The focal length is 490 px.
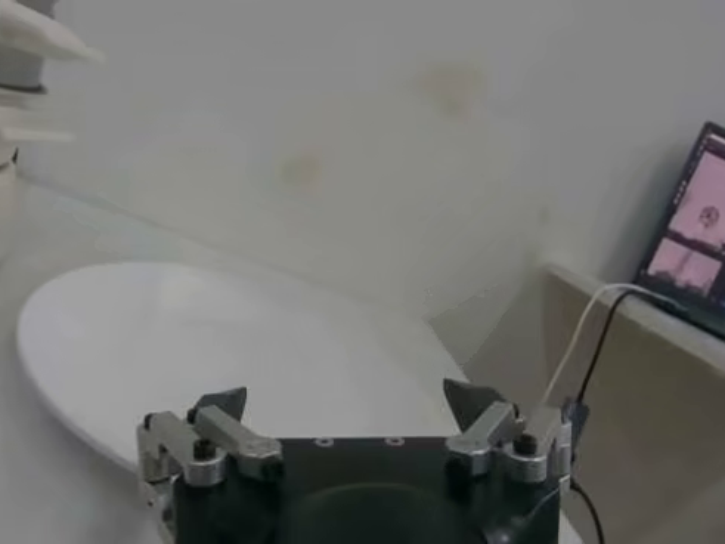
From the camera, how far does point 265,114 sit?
651mm

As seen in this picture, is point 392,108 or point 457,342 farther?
point 457,342

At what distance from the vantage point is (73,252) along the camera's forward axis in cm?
46.3

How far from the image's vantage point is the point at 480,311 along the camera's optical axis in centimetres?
77.6

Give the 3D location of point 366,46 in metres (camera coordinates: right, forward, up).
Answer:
(0.005, 0.655, 0.300)

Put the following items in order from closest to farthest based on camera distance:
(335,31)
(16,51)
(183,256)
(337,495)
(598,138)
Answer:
1. (337,495)
2. (16,51)
3. (183,256)
4. (335,31)
5. (598,138)

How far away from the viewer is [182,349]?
1.225 ft

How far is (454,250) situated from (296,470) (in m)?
0.62

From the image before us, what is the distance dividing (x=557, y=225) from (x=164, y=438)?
0.72 m

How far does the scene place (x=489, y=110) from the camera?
705 millimetres

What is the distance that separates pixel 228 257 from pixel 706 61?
74.4 cm

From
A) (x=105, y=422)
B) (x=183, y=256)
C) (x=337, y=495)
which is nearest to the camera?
(x=337, y=495)

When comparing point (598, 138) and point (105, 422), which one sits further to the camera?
point (598, 138)

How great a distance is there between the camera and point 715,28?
73.5 centimetres

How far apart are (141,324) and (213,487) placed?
0.28 m

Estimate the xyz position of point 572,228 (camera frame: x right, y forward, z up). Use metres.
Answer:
(0.320, 0.772, 0.066)

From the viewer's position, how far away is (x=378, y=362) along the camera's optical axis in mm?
515

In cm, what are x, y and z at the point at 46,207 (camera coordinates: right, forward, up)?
(-37.3, 54.5, 7.6)

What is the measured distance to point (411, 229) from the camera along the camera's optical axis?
72.5 cm

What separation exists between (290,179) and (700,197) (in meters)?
0.60

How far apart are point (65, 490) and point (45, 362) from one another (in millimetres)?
79

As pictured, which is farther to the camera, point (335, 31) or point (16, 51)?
point (335, 31)

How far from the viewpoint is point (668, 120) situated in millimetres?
757
